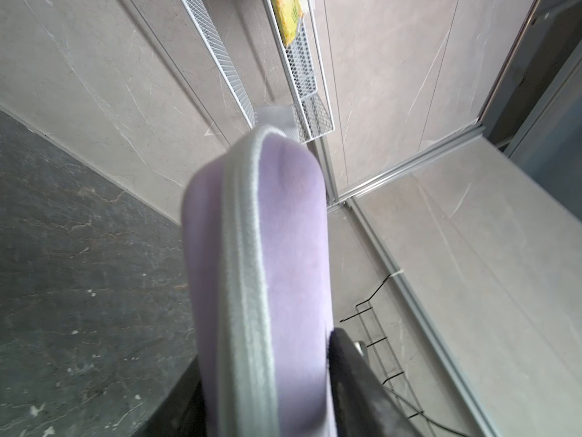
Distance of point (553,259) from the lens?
25.6 inches
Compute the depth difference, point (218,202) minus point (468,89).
-24.4 inches
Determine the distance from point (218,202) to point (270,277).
1.0 inches
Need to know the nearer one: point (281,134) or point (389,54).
point (281,134)
